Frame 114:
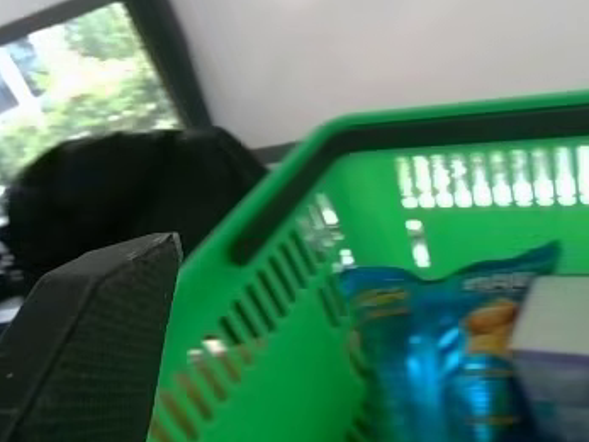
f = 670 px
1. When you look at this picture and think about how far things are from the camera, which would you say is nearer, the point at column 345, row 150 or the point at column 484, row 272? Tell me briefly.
The point at column 484, row 272.
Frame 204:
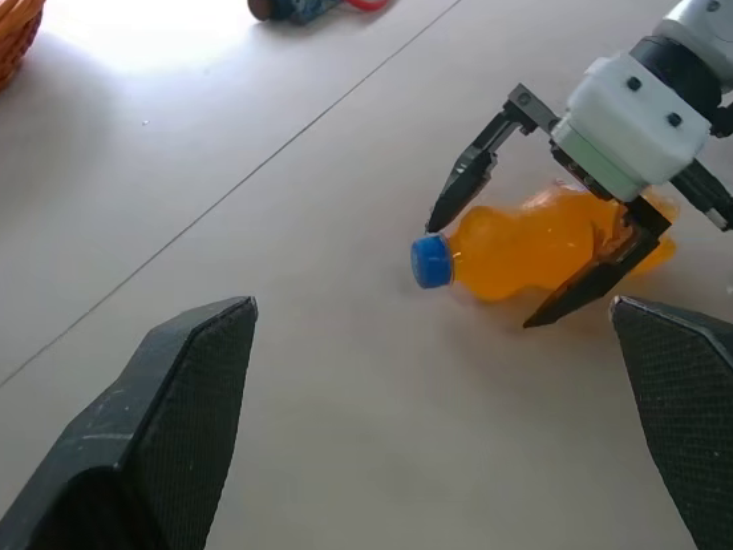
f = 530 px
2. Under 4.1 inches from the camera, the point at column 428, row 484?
no
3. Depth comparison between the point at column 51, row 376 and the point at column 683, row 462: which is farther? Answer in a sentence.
The point at column 51, row 376 is the farther one.
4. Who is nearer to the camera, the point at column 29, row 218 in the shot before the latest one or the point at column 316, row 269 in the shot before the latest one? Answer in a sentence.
The point at column 316, row 269 in the shot before the latest one sits closer.
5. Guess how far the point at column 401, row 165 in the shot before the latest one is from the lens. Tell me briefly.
15.2 inches, roughly.
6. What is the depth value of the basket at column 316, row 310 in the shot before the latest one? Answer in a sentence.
That's 14.4 inches.
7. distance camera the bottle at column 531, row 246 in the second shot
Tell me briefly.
Roughly 10.5 inches from the viewpoint.
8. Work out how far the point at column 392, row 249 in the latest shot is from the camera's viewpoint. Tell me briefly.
12.9 inches or so.
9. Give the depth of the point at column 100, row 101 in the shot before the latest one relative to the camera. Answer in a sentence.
It's about 44.3 inches away.
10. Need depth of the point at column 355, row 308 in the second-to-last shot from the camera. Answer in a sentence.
The camera is 13.8 inches from the point at column 355, row 308 in the second-to-last shot.
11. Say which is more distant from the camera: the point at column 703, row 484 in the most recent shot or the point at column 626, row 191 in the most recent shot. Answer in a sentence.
The point at column 626, row 191 in the most recent shot is deeper.
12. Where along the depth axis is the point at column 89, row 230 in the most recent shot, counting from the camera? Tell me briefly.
Approximately 13.2 inches.
